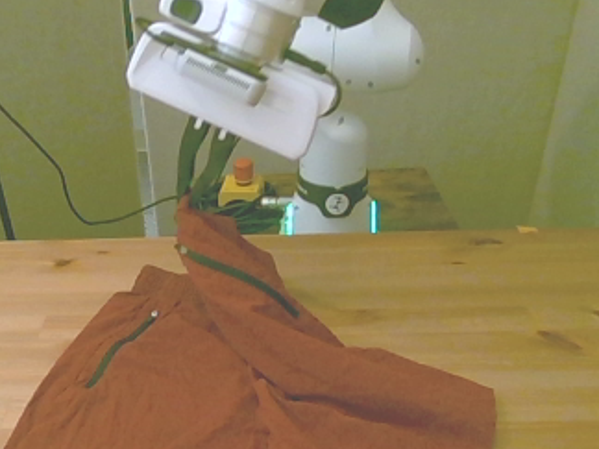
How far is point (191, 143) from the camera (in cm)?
75.9
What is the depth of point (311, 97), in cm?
70.6
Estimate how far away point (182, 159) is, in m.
0.768
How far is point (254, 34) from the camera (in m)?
0.676
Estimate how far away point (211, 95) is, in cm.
72.9
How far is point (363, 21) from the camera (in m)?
0.764
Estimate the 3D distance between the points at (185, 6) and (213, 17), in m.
0.031
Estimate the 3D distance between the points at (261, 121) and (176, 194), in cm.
12.5
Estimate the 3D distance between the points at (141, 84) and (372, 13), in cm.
25.3
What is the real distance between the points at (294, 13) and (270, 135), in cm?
11.6
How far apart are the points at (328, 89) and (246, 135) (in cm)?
9.2
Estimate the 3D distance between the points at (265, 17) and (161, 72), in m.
0.124
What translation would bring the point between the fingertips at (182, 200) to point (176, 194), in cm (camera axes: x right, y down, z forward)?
-0.5, -0.4, -1.3
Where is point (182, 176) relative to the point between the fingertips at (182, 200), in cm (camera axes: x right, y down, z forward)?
0.1, -2.3, -2.2
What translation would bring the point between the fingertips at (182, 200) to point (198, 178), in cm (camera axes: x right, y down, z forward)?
1.9, -2.0, -2.6
